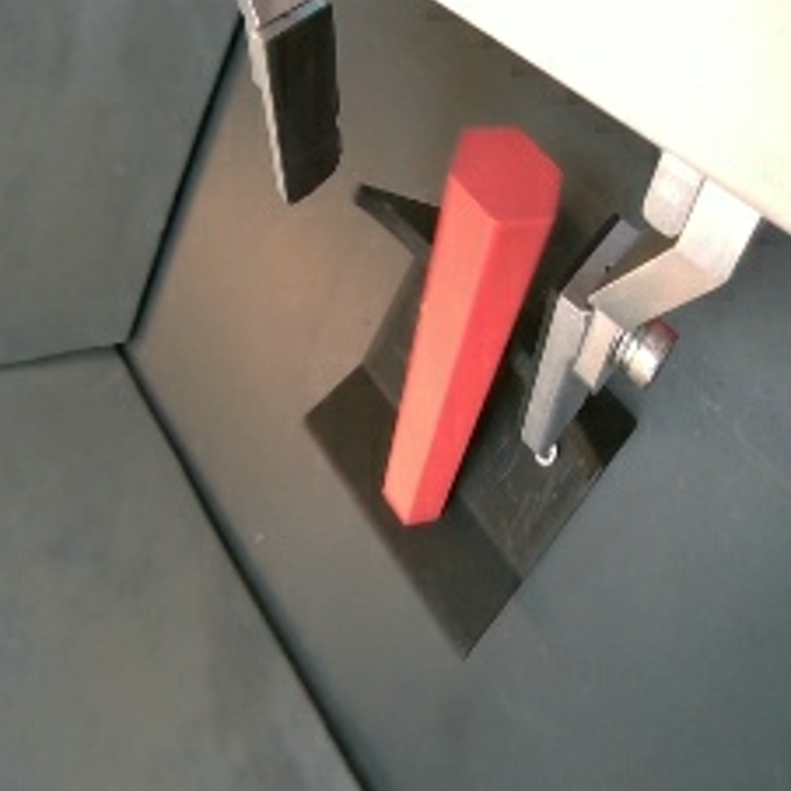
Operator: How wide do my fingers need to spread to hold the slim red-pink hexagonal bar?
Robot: 2.8 cm
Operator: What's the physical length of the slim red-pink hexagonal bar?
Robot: 14.8 cm
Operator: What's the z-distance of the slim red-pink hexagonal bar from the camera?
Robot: 14.6 cm
